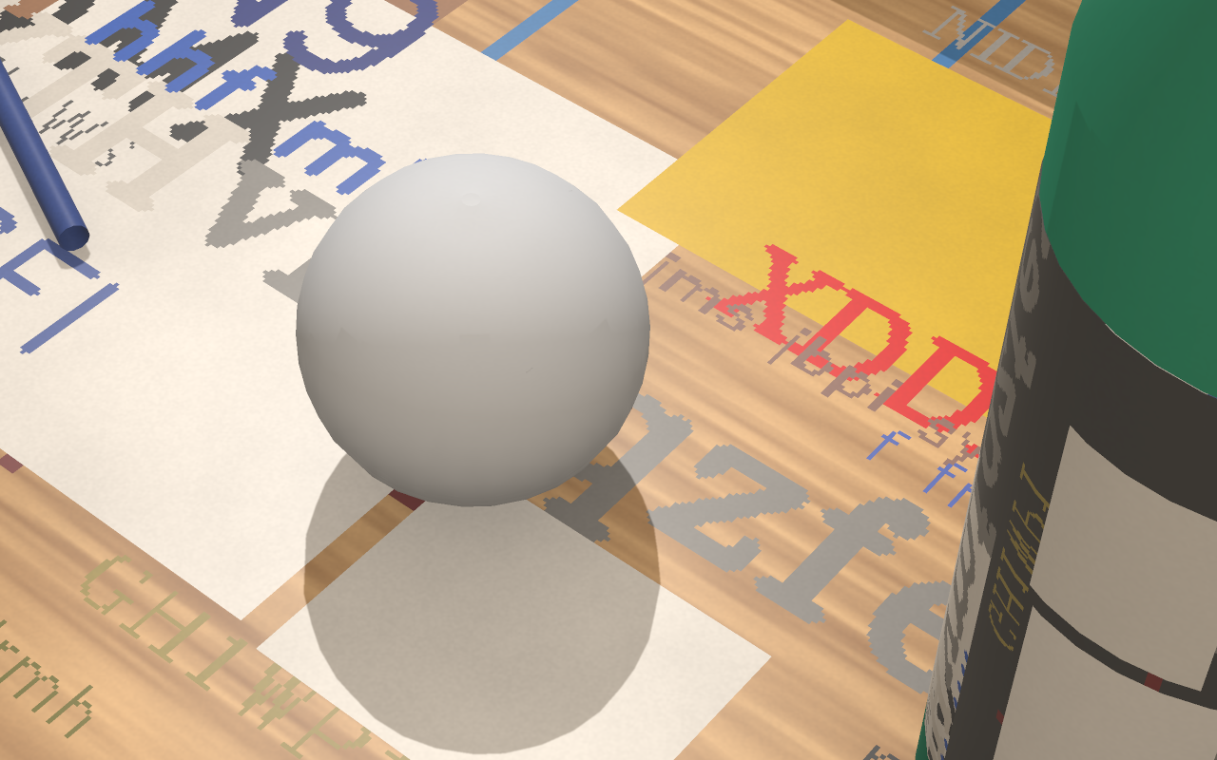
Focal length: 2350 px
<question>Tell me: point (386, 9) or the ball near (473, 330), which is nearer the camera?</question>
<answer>The ball near (473, 330).</answer>
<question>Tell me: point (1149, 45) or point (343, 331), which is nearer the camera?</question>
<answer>Point (1149, 45).</answer>
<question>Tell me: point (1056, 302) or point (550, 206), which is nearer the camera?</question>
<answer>Point (1056, 302).</answer>
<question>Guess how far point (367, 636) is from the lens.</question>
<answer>34.1 cm.</answer>
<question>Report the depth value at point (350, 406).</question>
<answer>33.1 cm.</answer>
